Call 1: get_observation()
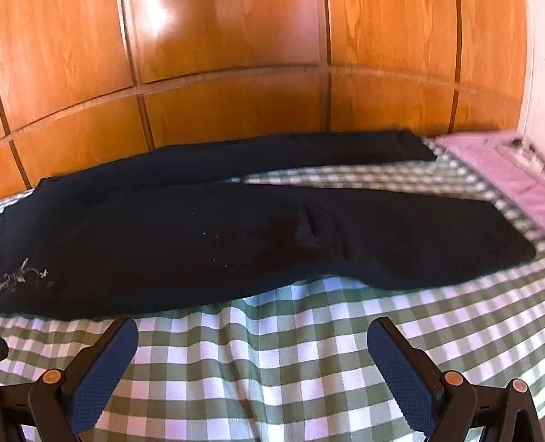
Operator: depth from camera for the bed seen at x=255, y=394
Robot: 14.9cm
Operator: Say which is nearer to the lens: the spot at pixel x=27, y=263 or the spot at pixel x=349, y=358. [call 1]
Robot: The spot at pixel x=349, y=358
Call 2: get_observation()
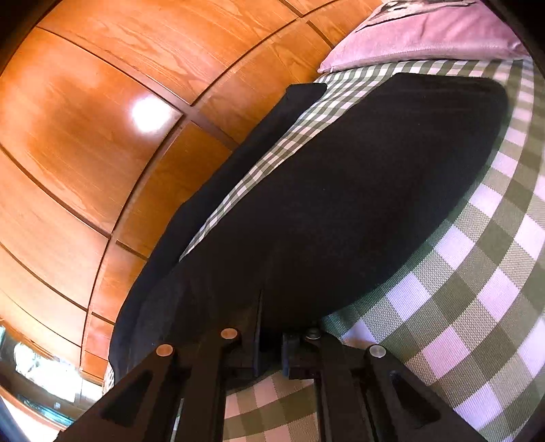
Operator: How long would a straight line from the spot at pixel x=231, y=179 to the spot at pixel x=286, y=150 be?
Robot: 10.2cm
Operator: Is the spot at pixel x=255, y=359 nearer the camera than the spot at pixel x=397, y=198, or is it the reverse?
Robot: The spot at pixel x=255, y=359
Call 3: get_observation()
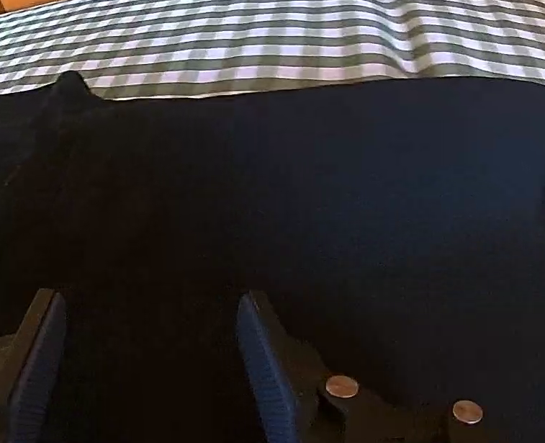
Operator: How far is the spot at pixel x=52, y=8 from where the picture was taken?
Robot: 46.9cm
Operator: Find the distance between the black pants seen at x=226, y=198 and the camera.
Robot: 20.0cm
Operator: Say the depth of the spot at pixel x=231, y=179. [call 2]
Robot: 30.0cm
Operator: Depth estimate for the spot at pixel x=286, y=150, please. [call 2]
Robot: 23.7cm
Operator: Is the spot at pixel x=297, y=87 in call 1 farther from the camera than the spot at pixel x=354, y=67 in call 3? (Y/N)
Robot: Y
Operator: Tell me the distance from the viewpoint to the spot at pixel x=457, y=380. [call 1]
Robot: 5.9cm
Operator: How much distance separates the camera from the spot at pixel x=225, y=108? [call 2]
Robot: 40.4cm
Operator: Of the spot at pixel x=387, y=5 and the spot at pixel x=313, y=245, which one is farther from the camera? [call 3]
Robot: The spot at pixel x=387, y=5
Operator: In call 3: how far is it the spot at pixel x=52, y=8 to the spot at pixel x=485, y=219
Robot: 54.0cm
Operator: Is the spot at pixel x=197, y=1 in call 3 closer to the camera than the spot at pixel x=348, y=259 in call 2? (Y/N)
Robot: N
